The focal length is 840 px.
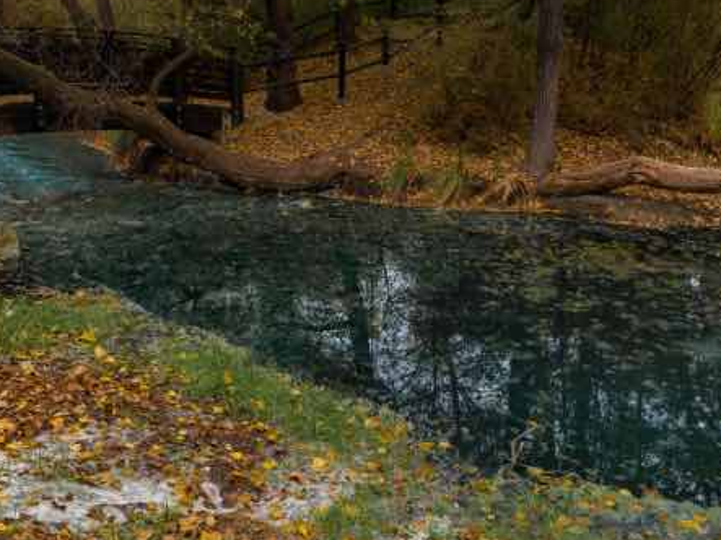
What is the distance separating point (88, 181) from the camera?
17.9 metres

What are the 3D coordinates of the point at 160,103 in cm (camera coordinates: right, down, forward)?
(-463, -386, 1922)

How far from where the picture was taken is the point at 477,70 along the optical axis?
17.6 metres

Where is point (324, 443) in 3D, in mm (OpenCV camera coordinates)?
(-303, 1446, 7008)

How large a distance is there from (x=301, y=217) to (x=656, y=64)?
8493 millimetres

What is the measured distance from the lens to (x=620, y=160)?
16194 millimetres

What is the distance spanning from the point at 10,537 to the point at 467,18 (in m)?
16.1

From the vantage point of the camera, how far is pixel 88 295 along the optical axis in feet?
33.6

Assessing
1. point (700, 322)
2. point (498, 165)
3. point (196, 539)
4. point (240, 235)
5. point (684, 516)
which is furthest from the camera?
point (498, 165)

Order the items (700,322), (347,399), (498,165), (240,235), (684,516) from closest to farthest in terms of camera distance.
1. (684,516)
2. (347,399)
3. (700,322)
4. (240,235)
5. (498,165)

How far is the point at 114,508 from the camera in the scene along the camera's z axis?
5426 mm

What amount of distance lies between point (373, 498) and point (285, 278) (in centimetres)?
609

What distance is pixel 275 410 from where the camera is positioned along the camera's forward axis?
24.3ft

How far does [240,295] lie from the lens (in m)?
11.1

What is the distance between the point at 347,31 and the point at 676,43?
8.79m

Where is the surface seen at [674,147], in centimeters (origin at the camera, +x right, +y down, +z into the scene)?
(657, -258, 1855)

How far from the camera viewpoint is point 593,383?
899cm

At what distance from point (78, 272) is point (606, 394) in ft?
23.1

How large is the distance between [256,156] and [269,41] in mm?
6207

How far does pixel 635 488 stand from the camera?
693 cm

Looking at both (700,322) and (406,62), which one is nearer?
(700,322)

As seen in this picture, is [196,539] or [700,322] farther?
[700,322]

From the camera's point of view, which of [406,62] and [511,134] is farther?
[406,62]
